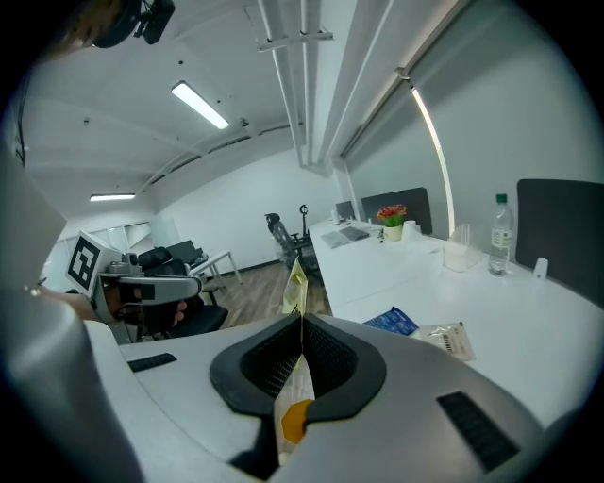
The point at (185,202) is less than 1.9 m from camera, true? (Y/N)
N

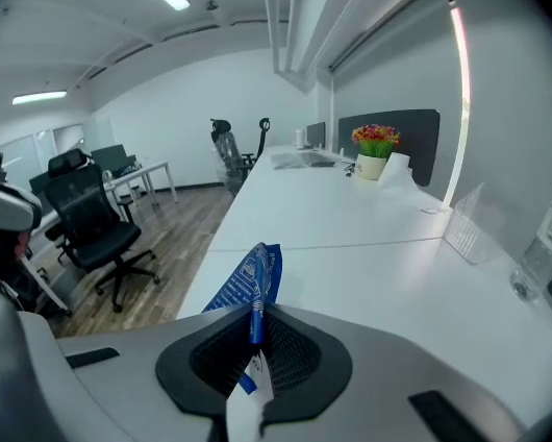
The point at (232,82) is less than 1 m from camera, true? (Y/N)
N

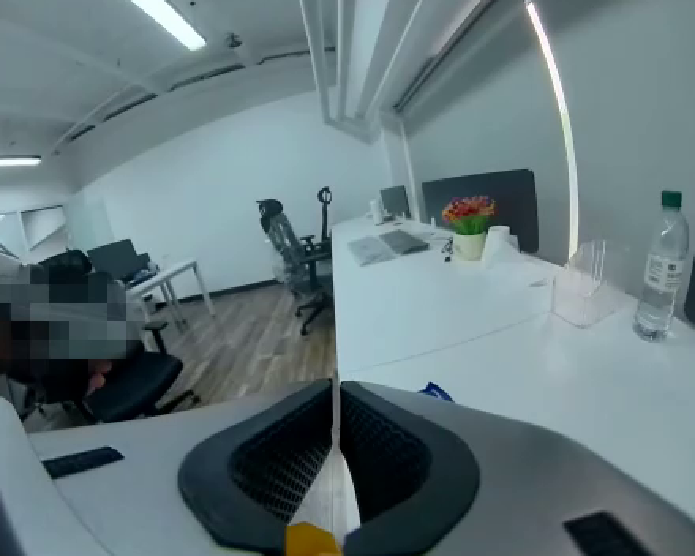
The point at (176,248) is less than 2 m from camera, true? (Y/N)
N

